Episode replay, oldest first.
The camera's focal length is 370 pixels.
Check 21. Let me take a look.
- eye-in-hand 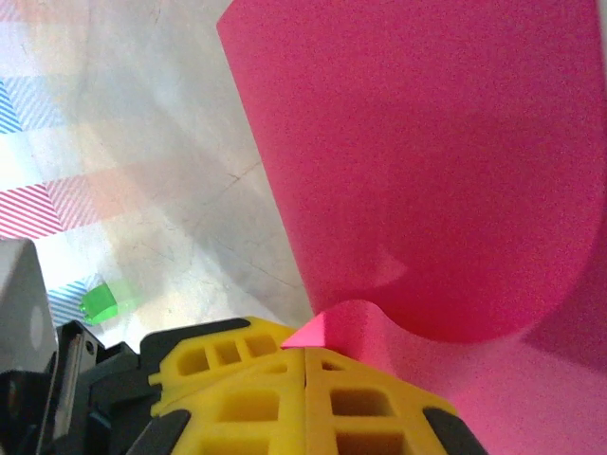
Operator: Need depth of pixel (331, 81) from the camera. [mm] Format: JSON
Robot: {"answer_mm": 104}
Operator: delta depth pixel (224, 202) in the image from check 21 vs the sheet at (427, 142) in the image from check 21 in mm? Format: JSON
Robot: {"answer_mm": 81}
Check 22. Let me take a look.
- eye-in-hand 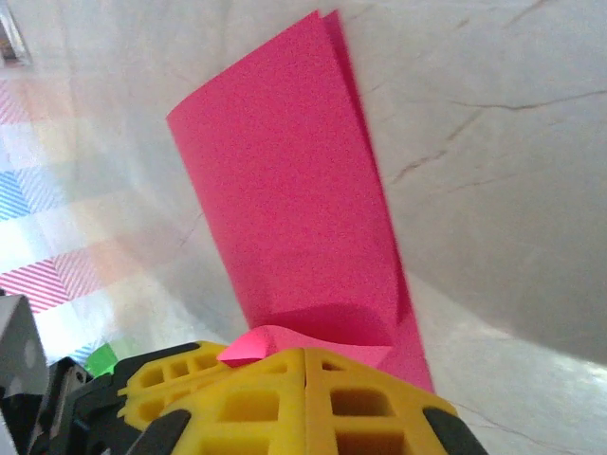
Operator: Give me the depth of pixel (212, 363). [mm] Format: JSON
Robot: {"answer_mm": 179}
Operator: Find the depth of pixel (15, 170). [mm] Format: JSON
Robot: {"answer_mm": 585}
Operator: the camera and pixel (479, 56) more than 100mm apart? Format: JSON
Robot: {"answer": false}
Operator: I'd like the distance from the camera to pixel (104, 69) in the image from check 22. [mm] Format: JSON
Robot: {"answer_mm": 210}
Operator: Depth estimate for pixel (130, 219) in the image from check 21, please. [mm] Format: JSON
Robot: {"answer_mm": 286}
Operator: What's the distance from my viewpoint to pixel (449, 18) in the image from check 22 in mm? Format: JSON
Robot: {"answer_mm": 77}
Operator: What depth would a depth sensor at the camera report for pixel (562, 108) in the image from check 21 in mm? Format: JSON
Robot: {"answer_mm": 68}
